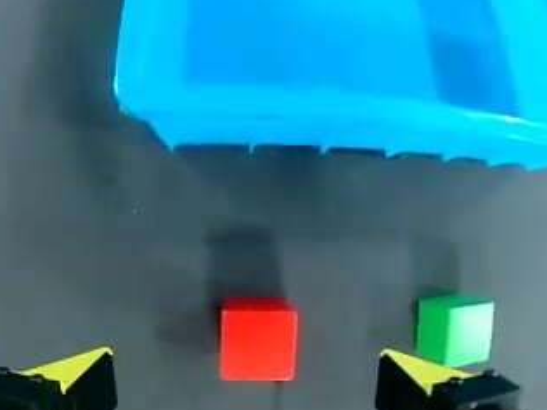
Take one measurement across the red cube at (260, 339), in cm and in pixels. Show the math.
True size ≈ 2.9 cm
Edge pixels: (220, 339), (295, 339)
Apparent size = 295 - 220 = 75 px
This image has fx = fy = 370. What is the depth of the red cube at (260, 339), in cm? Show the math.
Depth = focal length · true size / apparent size = 370 · 2.9 / 75 = 14.3 cm
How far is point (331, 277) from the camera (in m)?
0.167
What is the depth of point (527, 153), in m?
0.140
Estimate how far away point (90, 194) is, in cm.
16.4
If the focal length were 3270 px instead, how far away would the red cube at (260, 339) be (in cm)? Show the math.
Depth = focal length · true size / apparent size = 3270 · 2.9 / 75 = 126.4 cm
